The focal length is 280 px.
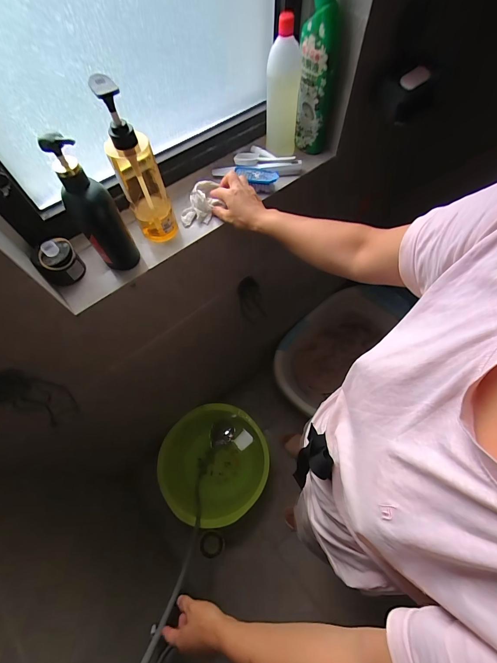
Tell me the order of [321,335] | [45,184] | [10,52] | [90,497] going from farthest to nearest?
[321,335], [90,497], [45,184], [10,52]

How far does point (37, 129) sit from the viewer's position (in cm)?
45.1

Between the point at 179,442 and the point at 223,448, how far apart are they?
0.200 metres

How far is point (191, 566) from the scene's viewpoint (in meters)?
0.992

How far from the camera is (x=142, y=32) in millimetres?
457

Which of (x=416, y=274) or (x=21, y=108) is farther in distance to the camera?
(x=21, y=108)

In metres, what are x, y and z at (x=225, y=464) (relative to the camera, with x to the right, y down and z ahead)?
(-0.103, 0.616, 1.203)

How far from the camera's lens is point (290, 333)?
129.6cm

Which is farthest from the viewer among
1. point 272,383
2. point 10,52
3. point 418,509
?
point 272,383

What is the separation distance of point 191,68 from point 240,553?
1.417m

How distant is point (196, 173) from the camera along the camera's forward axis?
2.082ft

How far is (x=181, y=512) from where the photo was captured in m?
0.978

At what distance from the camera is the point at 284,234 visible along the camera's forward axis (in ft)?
1.622

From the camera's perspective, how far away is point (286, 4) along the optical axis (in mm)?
553

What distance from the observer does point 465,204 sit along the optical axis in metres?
0.276

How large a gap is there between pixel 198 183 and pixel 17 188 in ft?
0.967

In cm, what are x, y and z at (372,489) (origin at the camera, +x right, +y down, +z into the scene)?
(12.0, 15.5, 24.9)

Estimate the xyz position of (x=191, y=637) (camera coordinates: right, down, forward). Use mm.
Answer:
(-80, 434, 346)

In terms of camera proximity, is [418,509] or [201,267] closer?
[418,509]

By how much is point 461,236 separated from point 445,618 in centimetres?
31.5

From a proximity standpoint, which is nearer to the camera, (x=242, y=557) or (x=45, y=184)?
(x=45, y=184)

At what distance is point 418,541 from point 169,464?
1142 mm

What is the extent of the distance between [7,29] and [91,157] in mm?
148
